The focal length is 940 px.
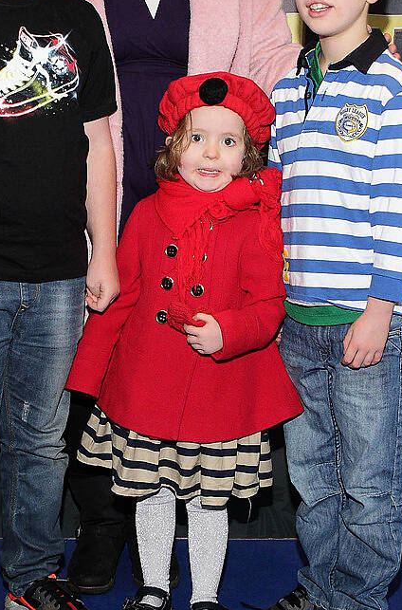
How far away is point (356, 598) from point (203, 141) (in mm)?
943

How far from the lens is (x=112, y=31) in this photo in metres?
2.04

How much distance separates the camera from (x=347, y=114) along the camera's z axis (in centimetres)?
173

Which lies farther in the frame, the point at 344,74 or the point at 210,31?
the point at 210,31

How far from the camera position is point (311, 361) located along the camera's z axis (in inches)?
74.3

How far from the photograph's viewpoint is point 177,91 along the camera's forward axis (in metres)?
1.86

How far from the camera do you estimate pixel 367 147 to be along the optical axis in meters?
1.71

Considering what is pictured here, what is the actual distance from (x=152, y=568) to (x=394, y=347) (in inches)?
26.5

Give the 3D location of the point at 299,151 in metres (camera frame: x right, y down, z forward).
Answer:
(0.19, -0.29, 1.80)

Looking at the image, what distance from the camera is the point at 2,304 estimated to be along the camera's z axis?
5.86ft

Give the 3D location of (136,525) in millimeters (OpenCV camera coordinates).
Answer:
(-136, 458, 2009)

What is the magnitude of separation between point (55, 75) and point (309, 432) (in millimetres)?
869

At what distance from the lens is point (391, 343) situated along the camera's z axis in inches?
71.2

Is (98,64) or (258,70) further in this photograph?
(258,70)

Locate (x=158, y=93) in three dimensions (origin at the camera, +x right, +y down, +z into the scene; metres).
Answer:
(-0.09, -0.47, 2.07)

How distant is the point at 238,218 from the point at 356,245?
247 mm

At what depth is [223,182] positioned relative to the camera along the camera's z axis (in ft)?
6.03

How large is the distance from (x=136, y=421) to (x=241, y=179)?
513 mm

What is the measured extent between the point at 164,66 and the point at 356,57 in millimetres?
511

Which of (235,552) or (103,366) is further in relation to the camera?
(235,552)

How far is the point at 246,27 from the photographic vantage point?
2195mm
